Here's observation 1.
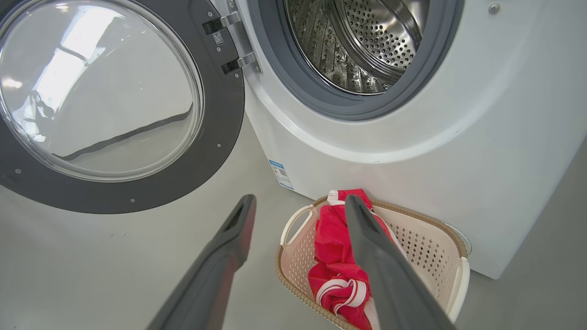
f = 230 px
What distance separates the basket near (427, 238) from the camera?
About 38.7 cm from the camera.
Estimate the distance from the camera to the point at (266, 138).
About 58.8 cm from the camera.
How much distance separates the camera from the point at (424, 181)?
The depth is 34.4 cm.
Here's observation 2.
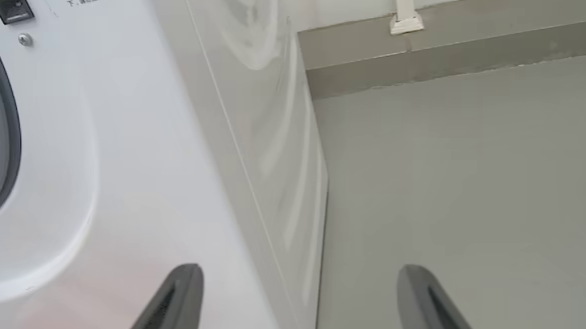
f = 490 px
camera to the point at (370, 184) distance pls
I'd estimate 81.1 cm.
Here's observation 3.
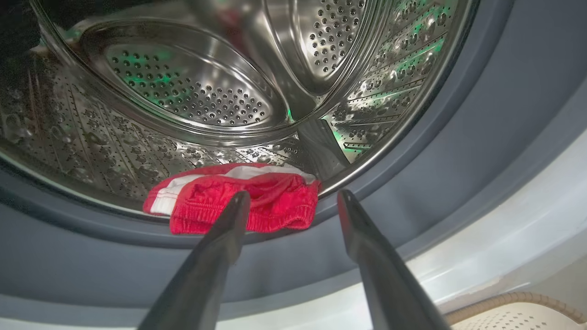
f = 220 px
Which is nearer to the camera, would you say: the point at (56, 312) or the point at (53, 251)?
The point at (56, 312) is closest.
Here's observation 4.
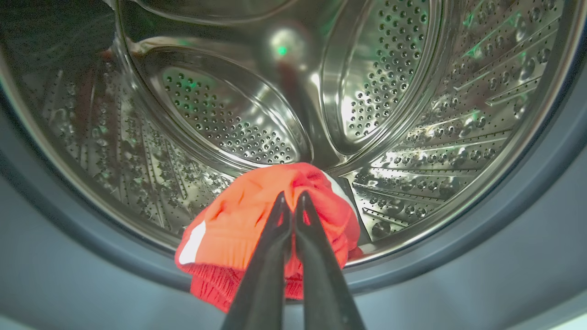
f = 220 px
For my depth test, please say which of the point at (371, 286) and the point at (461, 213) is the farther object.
the point at (371, 286)
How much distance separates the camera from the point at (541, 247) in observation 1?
Maybe 40.4 cm.
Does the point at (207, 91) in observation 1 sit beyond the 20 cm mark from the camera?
yes
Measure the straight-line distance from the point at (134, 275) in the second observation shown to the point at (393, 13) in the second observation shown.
About 96.5 cm apart.
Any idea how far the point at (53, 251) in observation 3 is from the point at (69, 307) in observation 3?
~4.4 cm
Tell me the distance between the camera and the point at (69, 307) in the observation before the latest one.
That's 12.9 cm.
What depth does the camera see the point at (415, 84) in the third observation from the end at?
About 105.3 cm.
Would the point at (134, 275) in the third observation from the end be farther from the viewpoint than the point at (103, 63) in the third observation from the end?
yes
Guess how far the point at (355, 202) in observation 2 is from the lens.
78.4 cm.
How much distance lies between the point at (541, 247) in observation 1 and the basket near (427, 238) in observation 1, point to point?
It comes to 23.5 cm.
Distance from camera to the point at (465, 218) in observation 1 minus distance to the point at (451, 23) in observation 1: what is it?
The point at (465, 218) in observation 1 sits 11.9 cm further back.
